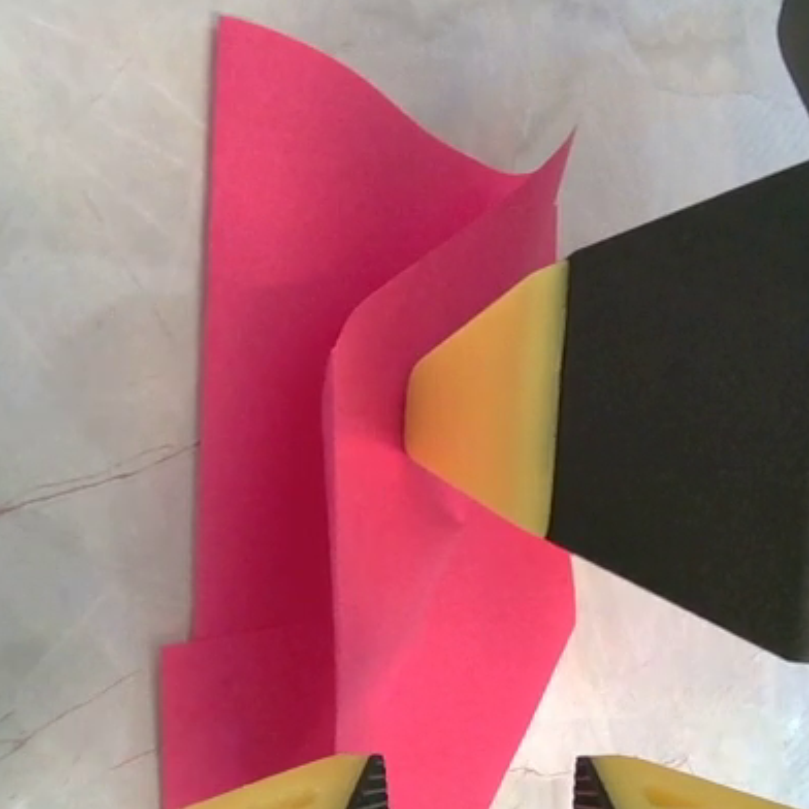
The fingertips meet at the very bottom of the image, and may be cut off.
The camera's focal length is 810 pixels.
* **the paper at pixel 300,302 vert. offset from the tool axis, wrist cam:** 1.6 in up
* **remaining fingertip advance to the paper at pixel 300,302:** 2.7 in
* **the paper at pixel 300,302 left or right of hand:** left
